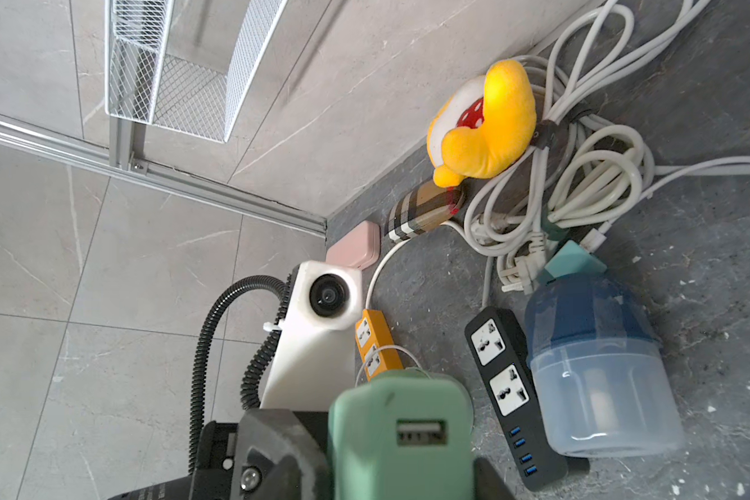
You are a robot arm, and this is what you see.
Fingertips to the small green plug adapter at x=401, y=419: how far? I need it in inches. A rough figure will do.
around 1 in
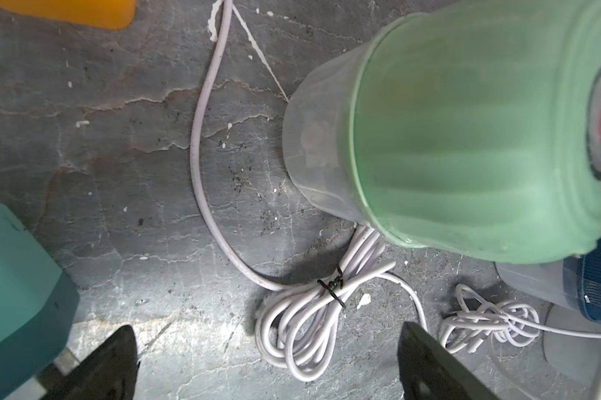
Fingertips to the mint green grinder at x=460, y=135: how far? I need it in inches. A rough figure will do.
around 3 in
